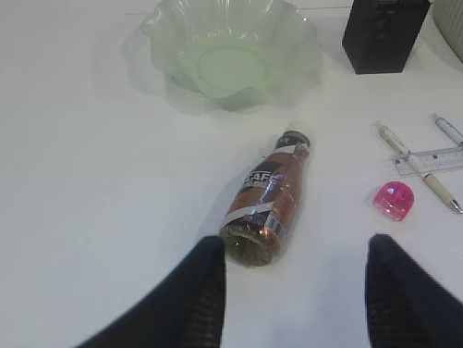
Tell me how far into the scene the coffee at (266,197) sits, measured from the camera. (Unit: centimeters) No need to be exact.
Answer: 41 centimeters
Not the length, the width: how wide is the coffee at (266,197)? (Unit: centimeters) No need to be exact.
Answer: 6 centimeters
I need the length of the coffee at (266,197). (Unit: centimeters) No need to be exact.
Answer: 15 centimeters
